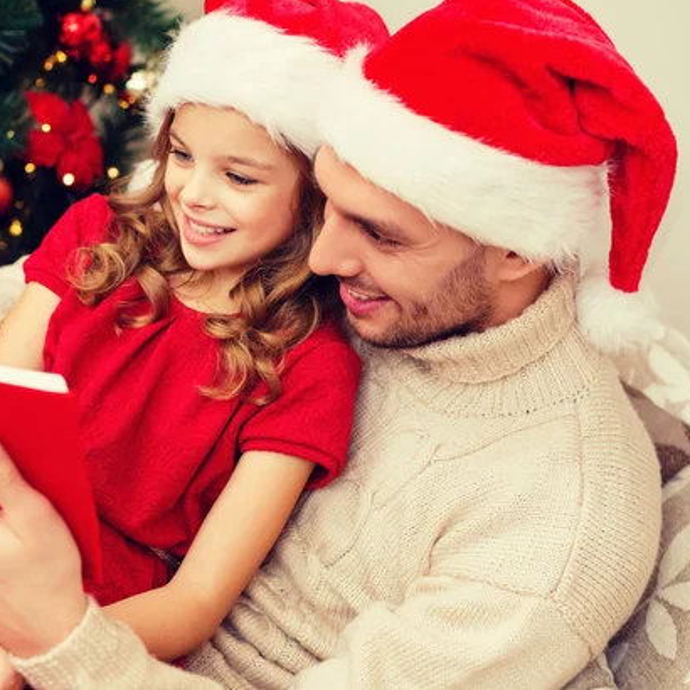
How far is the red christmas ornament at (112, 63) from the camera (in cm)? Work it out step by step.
Edge pixels: (88, 59), (131, 59)
Real size ≈ 9.2 cm
Size in pixels = 131 − 88 = 43 px
Focal length ≈ 880 px
Distance = focal length × real size ÷ size in pixels = 880 × 9.2 ÷ 43 = 188.3 cm
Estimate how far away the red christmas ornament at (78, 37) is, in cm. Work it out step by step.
Edge pixels: (80, 10), (80, 57)
Real size ≈ 9.6 cm
Size in pixels = 57 − 10 = 47 px
Distance = focal length × real size ÷ size in pixels = 880 × 9.6 ÷ 47 = 179.7 cm
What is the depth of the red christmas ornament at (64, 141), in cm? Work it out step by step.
Edge pixels: (79, 99), (79, 191)
Real size ≈ 19.3 cm
Size in pixels = 191 − 99 = 92 px
Distance = focal length × real size ÷ size in pixels = 880 × 19.3 ÷ 92 = 184.6 cm
